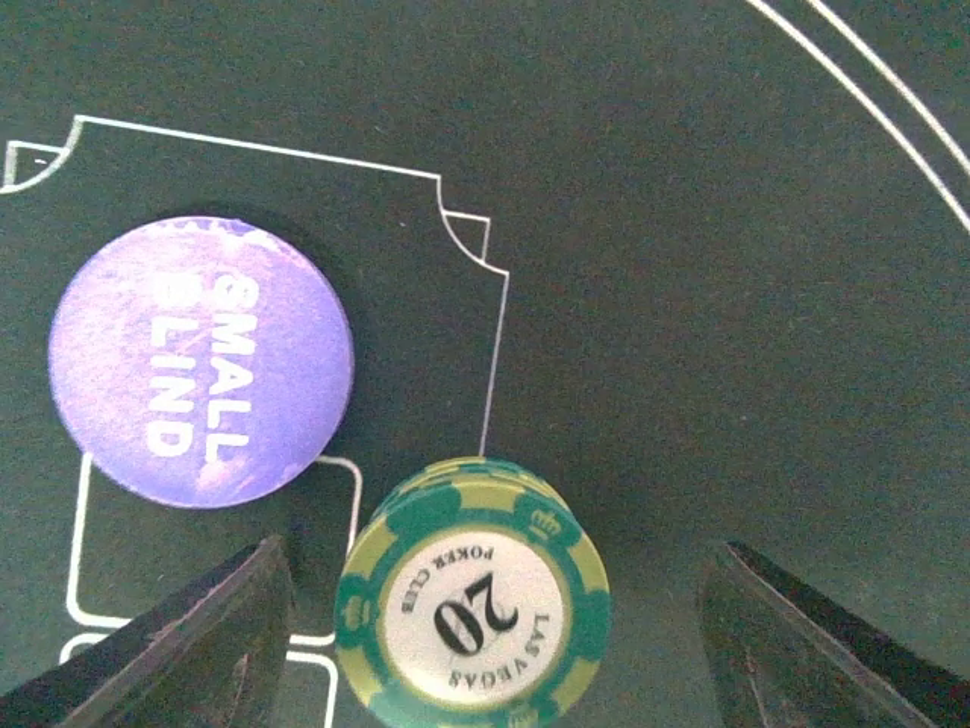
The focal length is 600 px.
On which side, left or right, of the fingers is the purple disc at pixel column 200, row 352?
I'm going with left.
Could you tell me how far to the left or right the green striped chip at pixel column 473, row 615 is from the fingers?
Something like 0.003 metres left.
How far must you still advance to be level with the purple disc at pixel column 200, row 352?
Estimated 0.013 metres.
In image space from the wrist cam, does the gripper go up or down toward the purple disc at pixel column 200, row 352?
Up.
